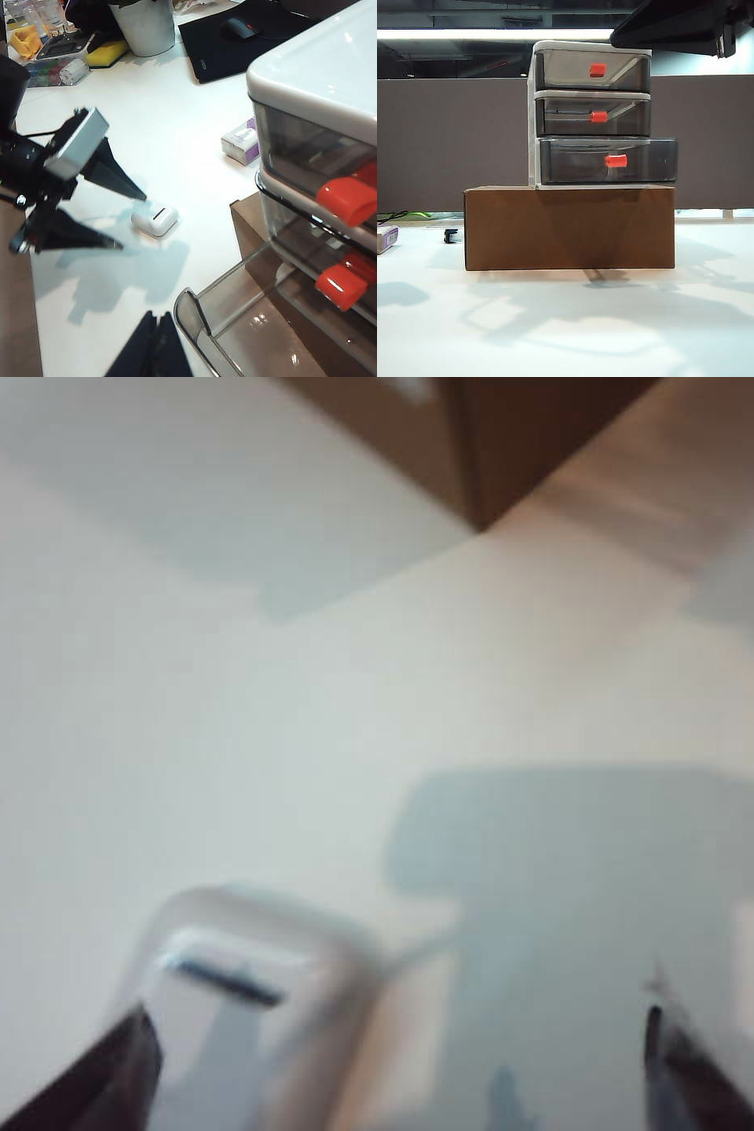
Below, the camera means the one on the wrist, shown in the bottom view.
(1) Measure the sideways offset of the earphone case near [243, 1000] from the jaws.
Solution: Left 3.2 centimetres.
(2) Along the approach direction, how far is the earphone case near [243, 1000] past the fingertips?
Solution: 3.0 centimetres.
